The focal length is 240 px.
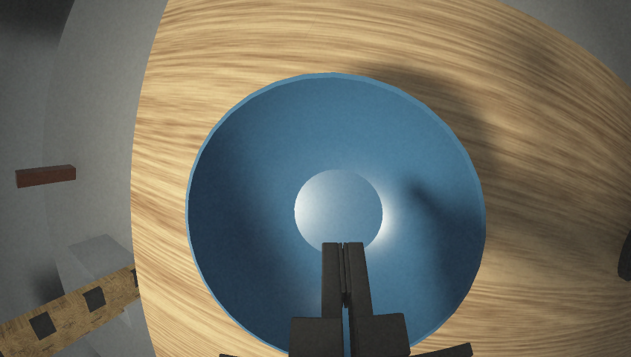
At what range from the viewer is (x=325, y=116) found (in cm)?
16.8

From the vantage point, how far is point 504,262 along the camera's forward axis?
0.578 feet

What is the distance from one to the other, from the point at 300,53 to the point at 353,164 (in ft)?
0.374

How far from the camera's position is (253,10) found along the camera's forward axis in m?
0.208

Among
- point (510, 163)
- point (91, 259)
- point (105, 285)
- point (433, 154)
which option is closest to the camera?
point (433, 154)

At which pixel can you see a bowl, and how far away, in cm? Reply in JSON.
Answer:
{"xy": [333, 189], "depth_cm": 20.5}

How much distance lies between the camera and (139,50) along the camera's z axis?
45.90 inches

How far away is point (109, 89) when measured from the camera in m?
1.281

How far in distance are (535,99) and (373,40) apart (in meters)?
0.170

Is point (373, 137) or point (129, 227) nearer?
point (373, 137)

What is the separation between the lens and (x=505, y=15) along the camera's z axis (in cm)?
14.8

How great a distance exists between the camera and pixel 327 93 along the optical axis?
141mm

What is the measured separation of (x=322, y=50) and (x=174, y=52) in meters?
0.193

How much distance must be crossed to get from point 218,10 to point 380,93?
0.765 ft

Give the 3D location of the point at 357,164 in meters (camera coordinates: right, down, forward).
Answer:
(0.035, -0.011, 0.196)

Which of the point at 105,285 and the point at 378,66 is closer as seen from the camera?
the point at 378,66

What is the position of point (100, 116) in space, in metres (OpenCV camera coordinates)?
(-1.716, -0.497, 1.330)

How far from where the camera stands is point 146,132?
0.848 feet
